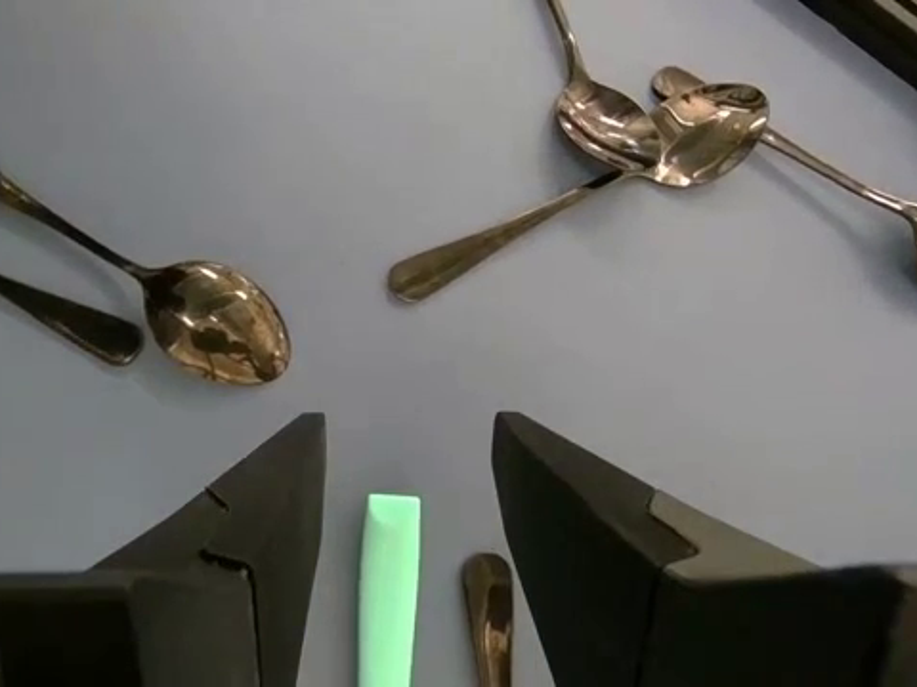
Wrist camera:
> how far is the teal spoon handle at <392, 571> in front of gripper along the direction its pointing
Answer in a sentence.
Only counting the approach direction, the teal spoon handle at <392, 571> is forward of the fingertip plane by 7.4 cm.
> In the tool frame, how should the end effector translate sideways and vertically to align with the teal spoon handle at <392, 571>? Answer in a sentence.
To line the gripper up with the teal spoon handle at <392, 571> in its own frame, it should move 0.2 cm to the left and 9.1 cm down.
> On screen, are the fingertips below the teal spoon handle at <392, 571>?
No.
